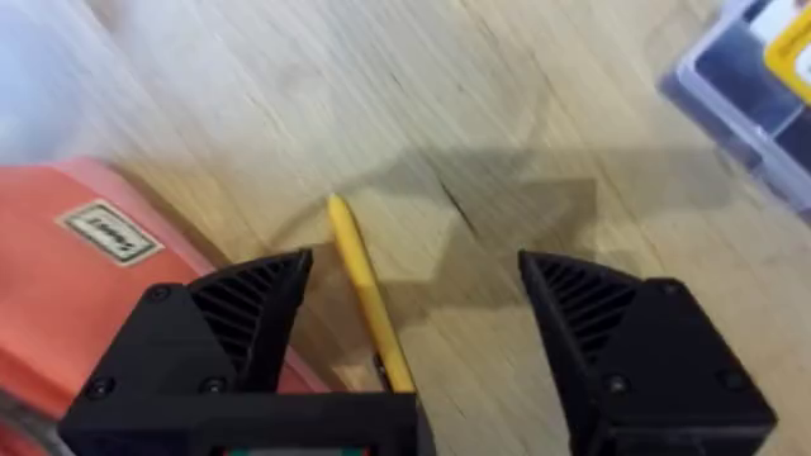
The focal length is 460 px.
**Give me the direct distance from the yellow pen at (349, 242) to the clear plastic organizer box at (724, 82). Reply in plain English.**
A string stretched from the yellow pen at (349, 242) to the clear plastic organizer box at (724, 82) would measure 6.8 inches.

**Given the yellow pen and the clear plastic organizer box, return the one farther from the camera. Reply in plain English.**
Comparing the yellow pen with the clear plastic organizer box, the object at greater depth is the yellow pen.

